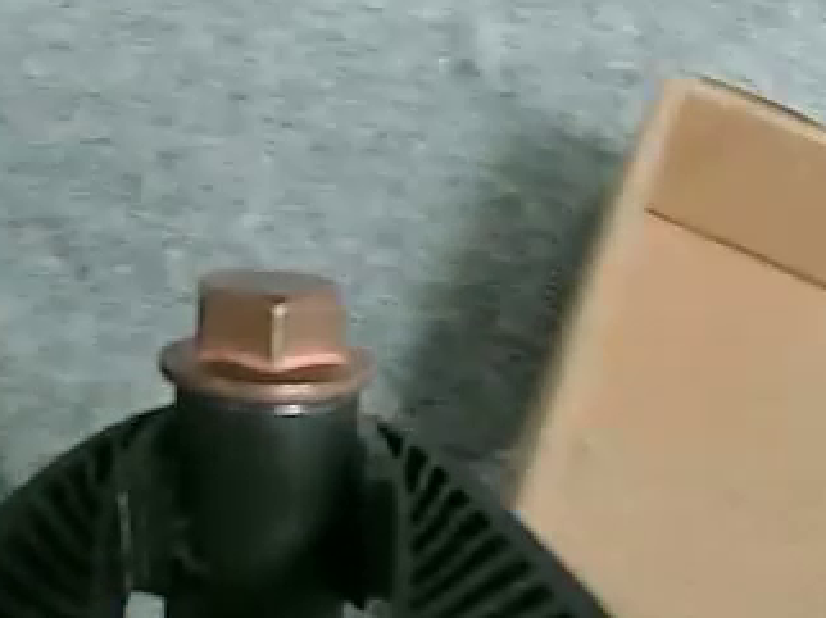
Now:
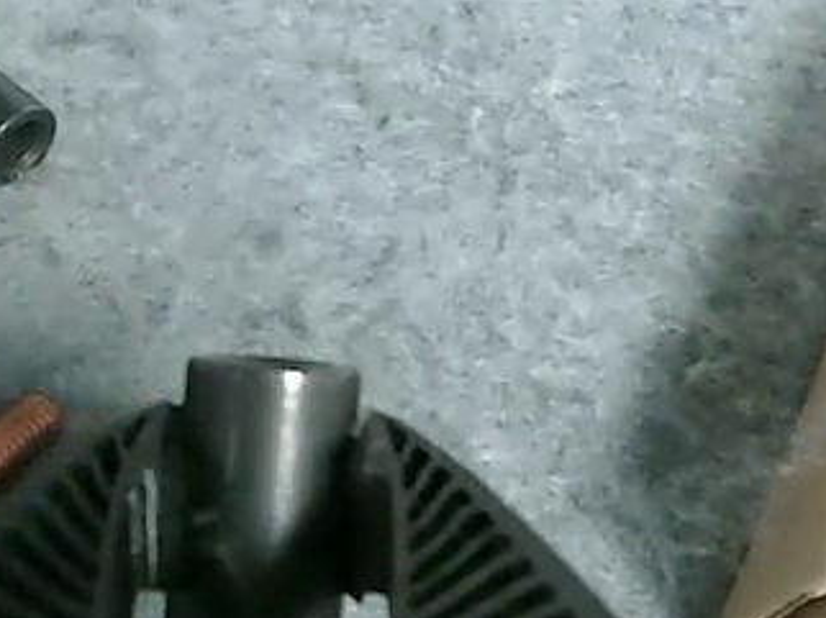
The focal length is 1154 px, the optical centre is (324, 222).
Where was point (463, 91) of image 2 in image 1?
[163, 234]
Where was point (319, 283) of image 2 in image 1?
[20, 436]
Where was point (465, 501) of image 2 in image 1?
on the gripper
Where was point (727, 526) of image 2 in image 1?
out of view
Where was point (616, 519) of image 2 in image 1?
out of view
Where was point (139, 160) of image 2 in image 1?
out of view
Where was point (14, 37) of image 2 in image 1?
out of view
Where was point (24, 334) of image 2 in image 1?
out of view
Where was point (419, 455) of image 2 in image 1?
on the gripper
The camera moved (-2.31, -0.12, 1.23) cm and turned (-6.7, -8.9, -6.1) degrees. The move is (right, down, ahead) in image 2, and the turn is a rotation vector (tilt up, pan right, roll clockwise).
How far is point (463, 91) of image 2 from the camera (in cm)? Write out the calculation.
In image 1: (163, 234)
Lens distortion: small
With the camera's turn undone = (163, 234) rotated by (6.7, 8.9, 6.1) degrees = (350, 91)
Disparity in x = 350 - 463 = -113 px
Pixels from centre = 350 - 324 = 26 px
Depth = (focal length · move right - pixels from centre · move ahead) / disparity = (1154 · (-2.31) - 26 · 1.23) / (-113) = (-2665.74 - 31.98) / (-113) = -2697.72 / (-113) = 23.9 cm
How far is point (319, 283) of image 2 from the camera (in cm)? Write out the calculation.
In image 1: (20, 436)
Lens distortion: small
With the camera's turn undone = (20, 436) rotated by (6.7, 8.9, 6.1) degrees = (195, 272)
Disparity in x = 195 - 319 = -124 px
Pixels from centre = 195 - 324 = -129 px
Depth = (focal length · move right - pixels from centre · move ahead) / disparity = (1154 · (-2.31) - (-129) · 1.23) / (-124) = (-2665.74 - (-158.67)) / (-124) = -2507.07 / (-124) = 20.2 cm
